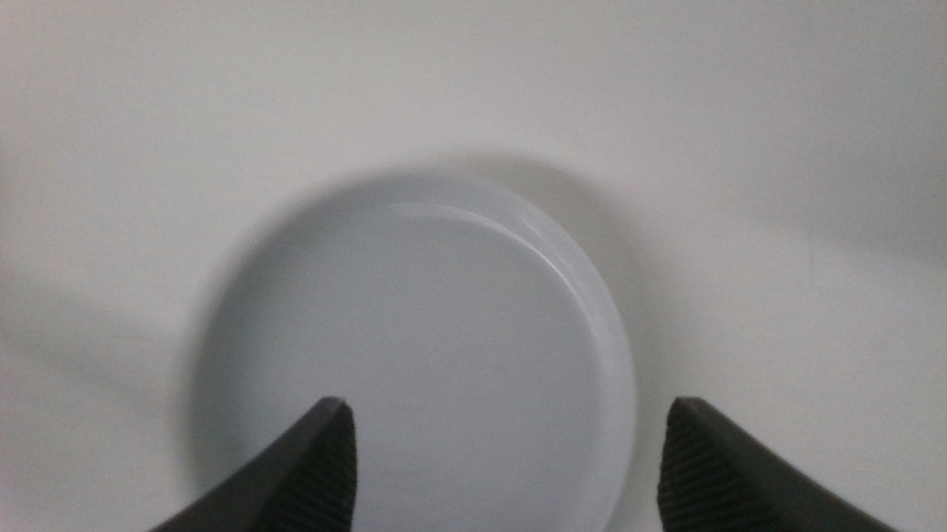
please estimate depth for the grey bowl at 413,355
About 26.4 cm from the camera.
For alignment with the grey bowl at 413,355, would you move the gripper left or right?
Left.
